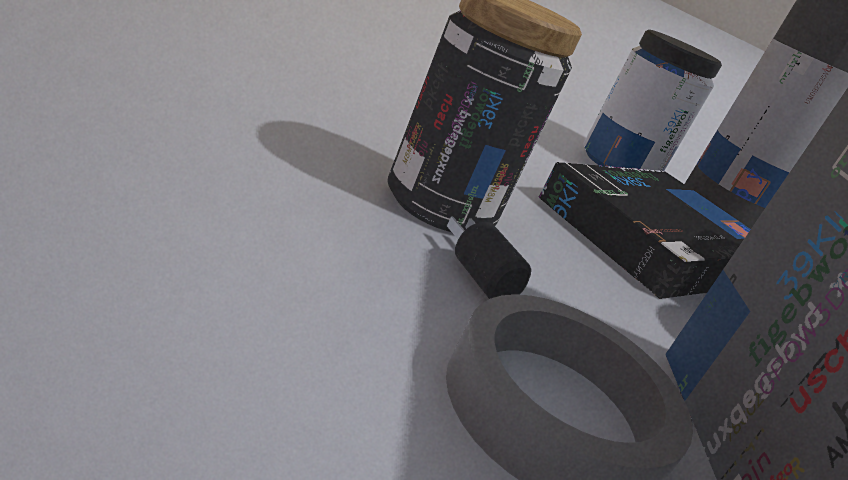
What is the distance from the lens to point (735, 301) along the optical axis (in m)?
0.32

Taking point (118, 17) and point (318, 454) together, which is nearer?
point (318, 454)

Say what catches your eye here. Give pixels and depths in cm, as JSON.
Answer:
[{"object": "charger", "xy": [490, 258], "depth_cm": 34.3}, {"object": "jar", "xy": [651, 104], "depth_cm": 58.8}]

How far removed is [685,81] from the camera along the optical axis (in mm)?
575

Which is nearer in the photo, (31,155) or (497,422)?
(497,422)

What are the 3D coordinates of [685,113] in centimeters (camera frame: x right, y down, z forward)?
(22.6, -10.9, 59.2)

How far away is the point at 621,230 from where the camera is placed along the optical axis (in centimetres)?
44.8

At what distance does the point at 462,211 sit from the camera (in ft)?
1.27

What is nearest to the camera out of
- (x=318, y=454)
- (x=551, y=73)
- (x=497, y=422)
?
(x=318, y=454)

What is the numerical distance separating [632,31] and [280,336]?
1772mm

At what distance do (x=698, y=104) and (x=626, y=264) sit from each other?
226 mm

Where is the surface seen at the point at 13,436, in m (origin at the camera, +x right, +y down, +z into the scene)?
(-0.115, 0.055, 0.192)

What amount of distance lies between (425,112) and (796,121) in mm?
319

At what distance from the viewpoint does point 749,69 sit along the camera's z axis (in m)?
2.15

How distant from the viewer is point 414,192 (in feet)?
1.28

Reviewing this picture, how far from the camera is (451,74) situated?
1.188 ft

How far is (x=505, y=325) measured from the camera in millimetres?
302

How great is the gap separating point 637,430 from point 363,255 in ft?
0.49
